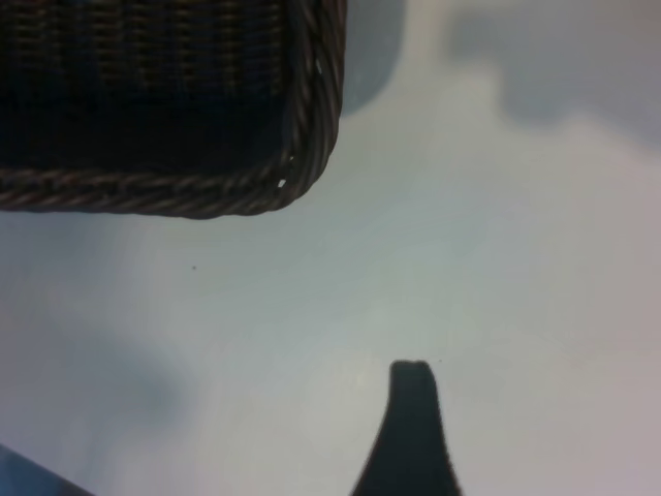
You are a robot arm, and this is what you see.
What's the camera's distance to the point at (x=549, y=351) (centimeters)? No need to be exact. Tell me briefly.
Answer:
Somewhere near 29 centimetres.
distance camera the point at (x=405, y=37)
In centimeters, please. No need to be exact. Tell me briefly.
Answer:
Maybe 30 centimetres.
Tell me the distance from the viewpoint to the point at (x=630, y=116). In centimeters, please. No need to be exact. Answer in a sentence.
Answer:
That's 28 centimetres.
how far away is the point at (x=579, y=150) from the camera in this shot
In centimeters, please. No need to be exact. Tell me briefly.
Answer:
29 centimetres or so.
From the camera, how far is the point at (x=524, y=175) (centimeters)? No need to be exact. Tell me briefly.
Answer:
Around 29 centimetres.
Guess how far the point at (x=638, y=328) is from the lens. In centimeters, please. No need to be exact. Tell me briefly.
Answer:
Approximately 28 centimetres.
Find the distance between the point at (x=549, y=206) and the camera. In centimeters, please. No need to be exact. Tell me briefly.
Answer:
Depth: 29 centimetres.
